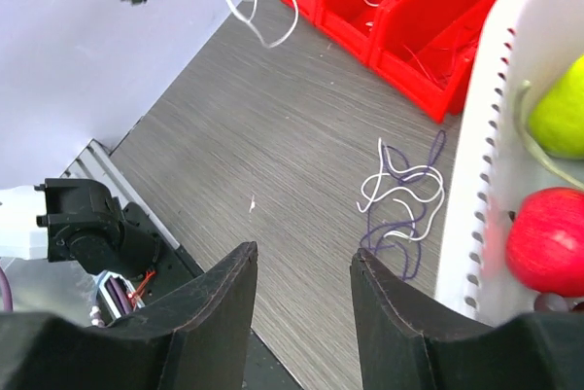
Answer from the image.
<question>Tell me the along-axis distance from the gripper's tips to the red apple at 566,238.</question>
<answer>I'd say 0.061m.</answer>
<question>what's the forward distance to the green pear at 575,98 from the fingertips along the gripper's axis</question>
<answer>Approximately 0.161m.</answer>
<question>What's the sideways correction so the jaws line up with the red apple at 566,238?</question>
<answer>It comes to 0.169m right.</answer>
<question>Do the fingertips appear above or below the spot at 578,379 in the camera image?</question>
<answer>In the camera image, the fingertips are above the spot at 578,379.</answer>
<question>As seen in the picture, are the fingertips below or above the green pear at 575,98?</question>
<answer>The fingertips appear below the green pear at 575,98 in the picture.</answer>
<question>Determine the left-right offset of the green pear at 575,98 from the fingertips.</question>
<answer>Looks like 0.199m right.</answer>
